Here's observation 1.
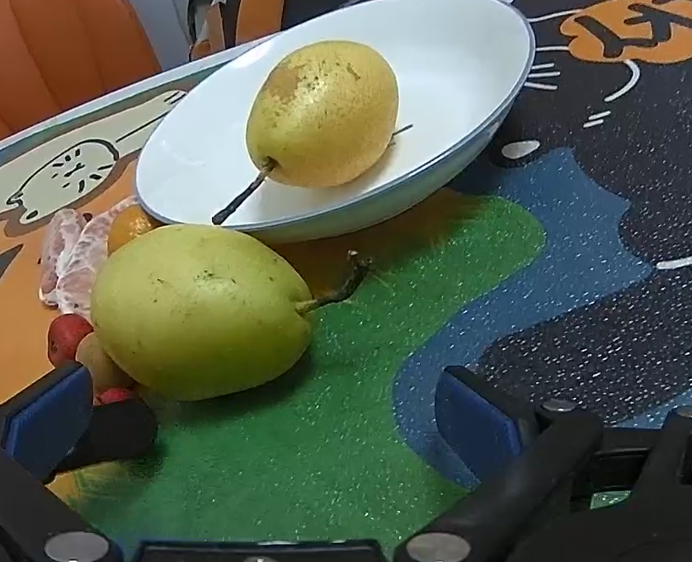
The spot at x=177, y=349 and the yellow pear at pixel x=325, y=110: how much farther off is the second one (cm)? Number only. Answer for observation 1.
5.4
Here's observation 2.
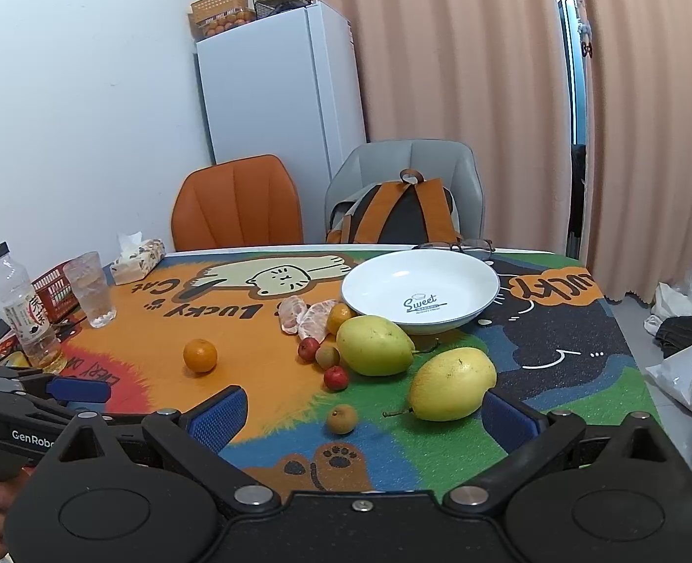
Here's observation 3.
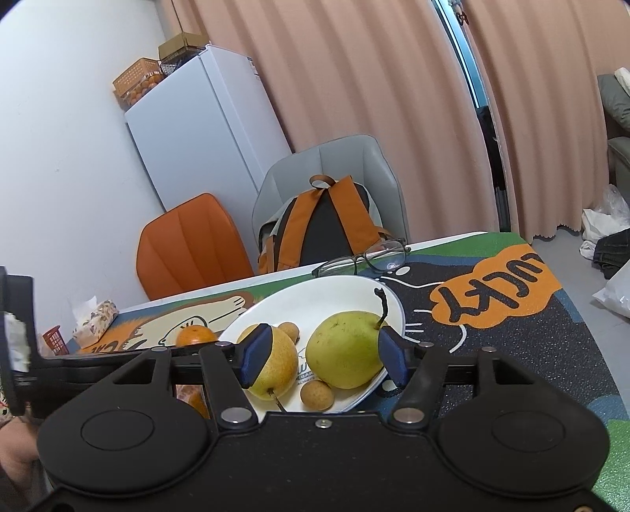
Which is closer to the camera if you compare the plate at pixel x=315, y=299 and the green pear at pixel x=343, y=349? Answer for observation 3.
green pear
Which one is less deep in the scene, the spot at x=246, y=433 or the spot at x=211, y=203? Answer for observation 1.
spot at x=246, y=433
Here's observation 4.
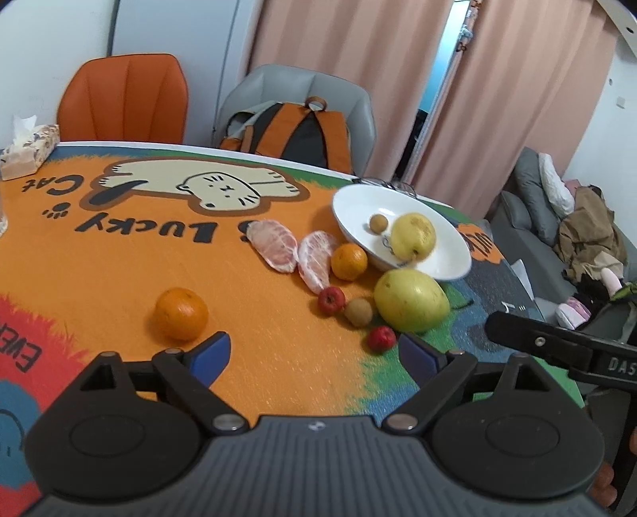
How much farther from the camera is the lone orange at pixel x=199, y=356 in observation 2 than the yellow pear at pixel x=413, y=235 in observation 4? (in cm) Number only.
7.1
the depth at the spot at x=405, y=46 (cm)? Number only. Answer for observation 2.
139.3
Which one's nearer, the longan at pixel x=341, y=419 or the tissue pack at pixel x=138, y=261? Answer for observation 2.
longan
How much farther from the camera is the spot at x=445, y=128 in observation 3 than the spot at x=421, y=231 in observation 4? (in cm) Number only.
90.6
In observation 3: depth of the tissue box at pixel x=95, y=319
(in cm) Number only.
56.5
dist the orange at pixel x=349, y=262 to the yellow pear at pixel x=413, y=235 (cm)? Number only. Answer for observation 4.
8.9
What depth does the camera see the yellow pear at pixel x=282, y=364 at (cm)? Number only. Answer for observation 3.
22.2
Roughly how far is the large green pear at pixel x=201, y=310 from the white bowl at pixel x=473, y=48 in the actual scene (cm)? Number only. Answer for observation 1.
19.9
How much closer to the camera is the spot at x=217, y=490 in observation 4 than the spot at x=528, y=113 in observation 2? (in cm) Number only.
132.7
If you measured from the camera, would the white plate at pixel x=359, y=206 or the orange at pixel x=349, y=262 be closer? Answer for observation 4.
orange
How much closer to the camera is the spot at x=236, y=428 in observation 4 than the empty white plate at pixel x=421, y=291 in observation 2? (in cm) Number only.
45.5
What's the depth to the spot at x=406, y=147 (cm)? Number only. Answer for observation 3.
132.6
